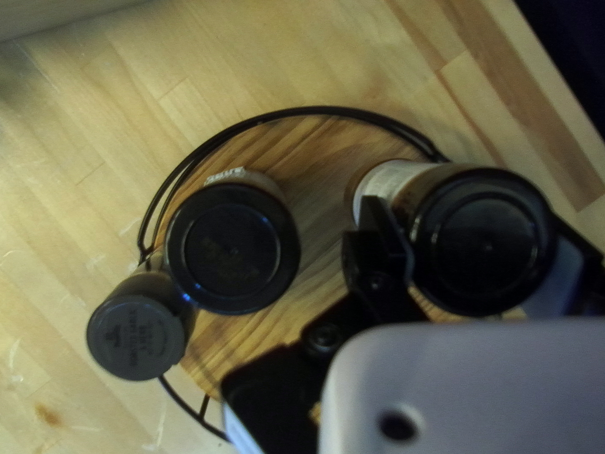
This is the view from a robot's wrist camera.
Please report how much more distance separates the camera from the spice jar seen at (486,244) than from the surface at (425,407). ~6.2 centimeters
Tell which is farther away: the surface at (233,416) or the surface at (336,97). the surface at (336,97)
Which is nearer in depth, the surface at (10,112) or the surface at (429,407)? the surface at (429,407)
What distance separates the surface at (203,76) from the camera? ~30.4 centimeters
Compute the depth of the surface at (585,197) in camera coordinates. ~34.1 centimeters
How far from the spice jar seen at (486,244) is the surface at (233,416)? ~8.5 centimeters
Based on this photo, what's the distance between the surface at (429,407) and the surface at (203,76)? ~28.5 centimeters
